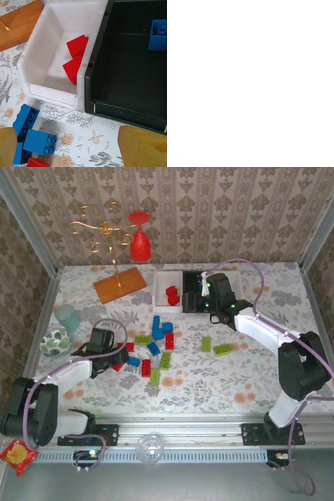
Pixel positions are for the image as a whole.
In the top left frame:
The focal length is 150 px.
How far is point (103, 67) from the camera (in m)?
0.242
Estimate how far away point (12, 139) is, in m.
0.087
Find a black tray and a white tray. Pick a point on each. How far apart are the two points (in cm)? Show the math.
Black tray: pixel (126, 113), depth ≈ 19.7 cm
White tray: pixel (53, 93), depth ≈ 24.4 cm
Gap in the image plane ≈ 10.2 cm
Depth gap = 24.4 - 19.7 = 4.7 cm
Straight-line distance = √(gap in the image plane² + depth gap²) = √(10.2² + 4.7²) = 11.2 cm
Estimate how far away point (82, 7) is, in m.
0.262
